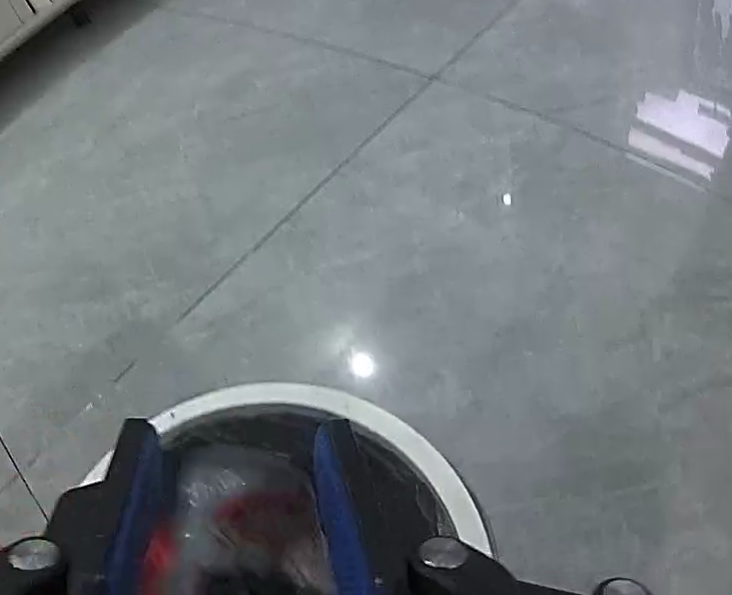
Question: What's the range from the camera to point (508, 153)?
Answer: around 785 mm

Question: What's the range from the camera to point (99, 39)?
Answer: around 1268 mm

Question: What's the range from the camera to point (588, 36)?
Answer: around 897 mm

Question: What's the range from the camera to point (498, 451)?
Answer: around 568 mm

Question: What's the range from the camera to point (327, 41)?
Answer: around 1030 mm

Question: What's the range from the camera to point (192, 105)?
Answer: around 1004 mm

